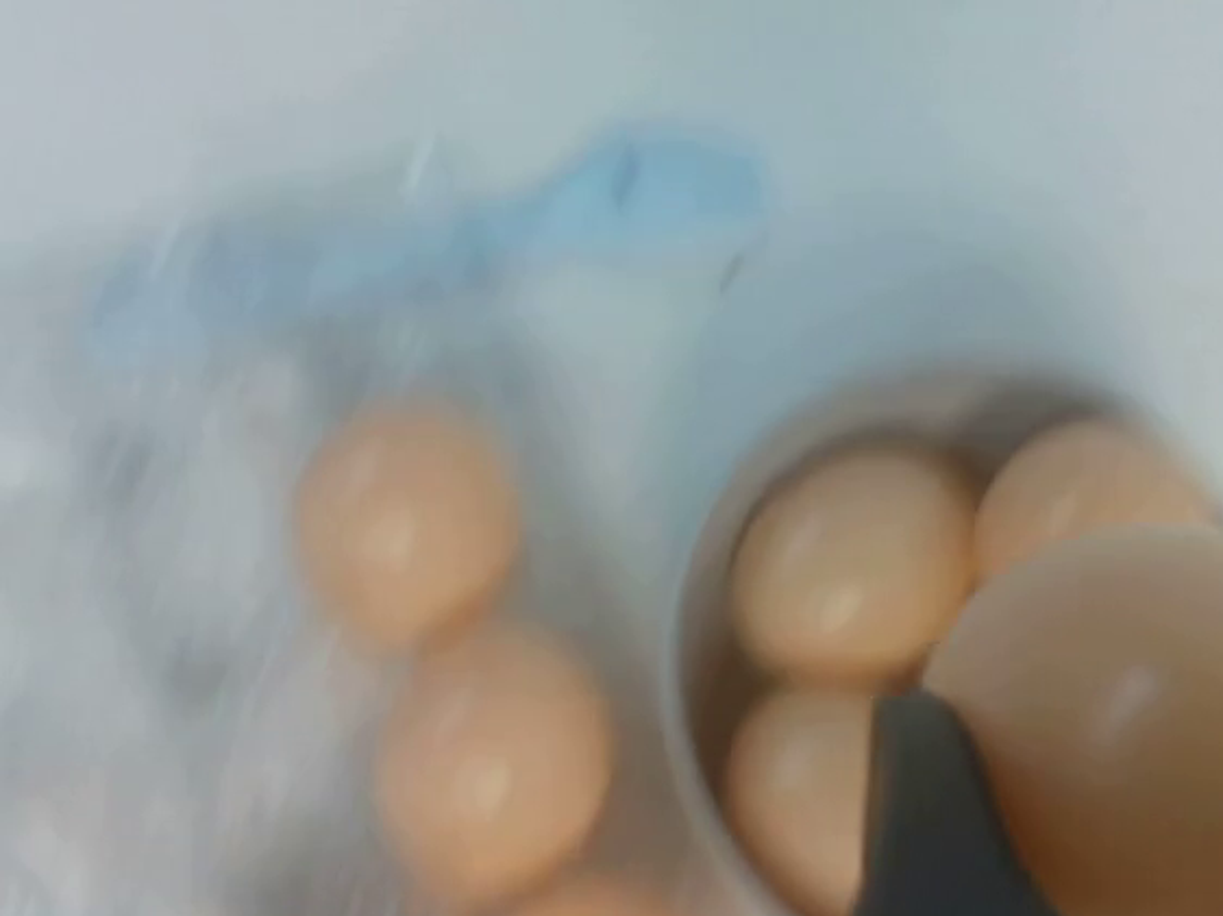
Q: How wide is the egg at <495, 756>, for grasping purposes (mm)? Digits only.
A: 46
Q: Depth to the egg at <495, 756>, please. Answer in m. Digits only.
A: 0.229
